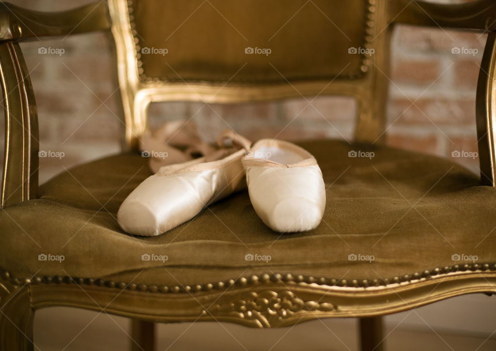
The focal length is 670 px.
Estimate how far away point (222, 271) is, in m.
0.779
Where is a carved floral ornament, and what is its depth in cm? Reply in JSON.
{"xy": [267, 306], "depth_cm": 79.1}
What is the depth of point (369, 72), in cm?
118.3
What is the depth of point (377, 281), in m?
0.786
